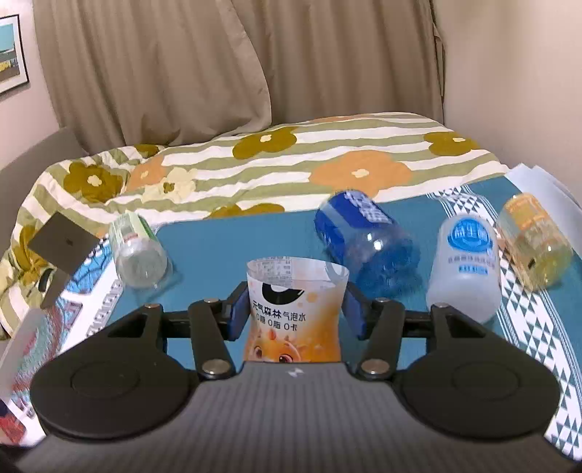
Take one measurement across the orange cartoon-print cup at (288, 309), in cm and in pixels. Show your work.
Actual size: about 4.0 cm
Opposite edges: (251, 308), (339, 311)
Apparent size = sqrt((339 - 251)^2 + (311 - 308)^2) = 88 px
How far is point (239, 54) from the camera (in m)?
1.03
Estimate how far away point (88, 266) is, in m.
0.33
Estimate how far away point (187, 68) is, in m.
1.12
